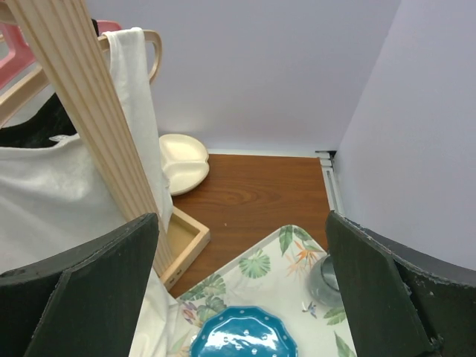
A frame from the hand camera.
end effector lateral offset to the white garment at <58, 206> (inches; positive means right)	-7.3
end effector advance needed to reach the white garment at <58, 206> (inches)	3.4
